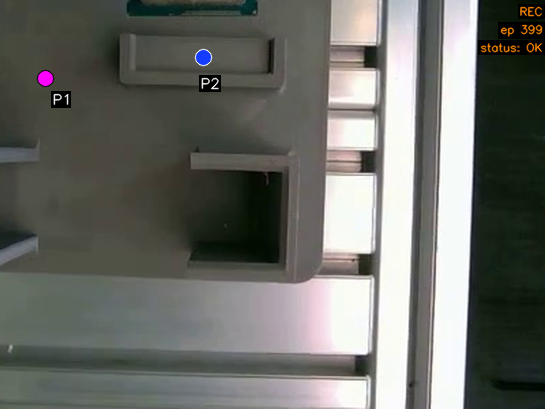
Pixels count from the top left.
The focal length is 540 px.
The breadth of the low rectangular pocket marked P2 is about 1.8cm.
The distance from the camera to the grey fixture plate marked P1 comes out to 20.1cm.
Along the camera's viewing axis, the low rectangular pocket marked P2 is 19.0cm out.
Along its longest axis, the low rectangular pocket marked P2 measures 5.8cm.
